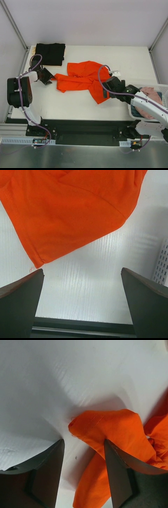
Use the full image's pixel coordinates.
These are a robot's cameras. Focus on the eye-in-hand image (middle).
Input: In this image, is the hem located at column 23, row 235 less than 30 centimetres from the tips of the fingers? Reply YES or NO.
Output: YES
